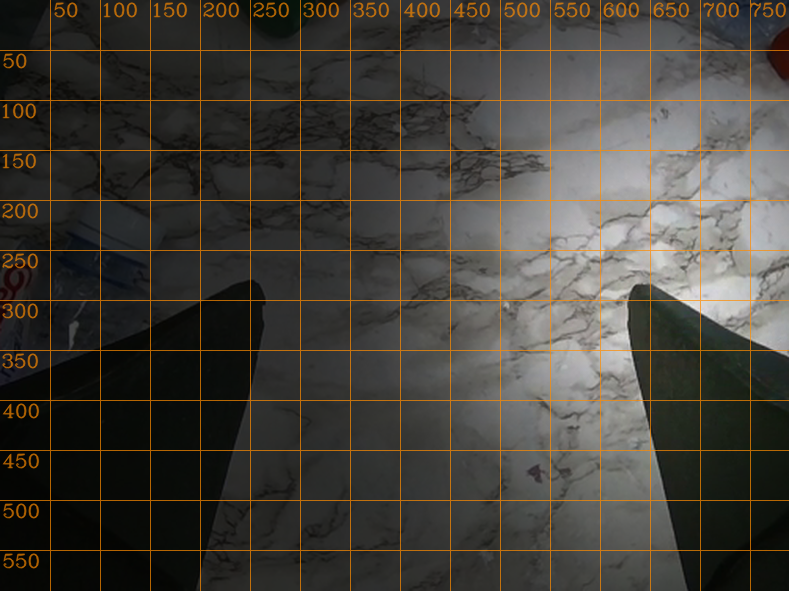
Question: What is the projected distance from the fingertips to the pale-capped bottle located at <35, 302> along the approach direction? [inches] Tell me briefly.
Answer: About 1.7 inches, forward only.

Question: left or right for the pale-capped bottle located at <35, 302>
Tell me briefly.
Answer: That's left.

